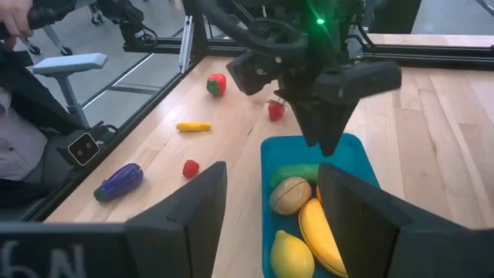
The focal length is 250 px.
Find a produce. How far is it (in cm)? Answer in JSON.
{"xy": [292, 259], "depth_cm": 24.8}
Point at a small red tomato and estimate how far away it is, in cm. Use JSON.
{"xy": [217, 80], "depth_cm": 54.4}
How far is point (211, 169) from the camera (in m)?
0.097
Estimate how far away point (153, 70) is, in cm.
290.2
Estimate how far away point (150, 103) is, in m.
0.579
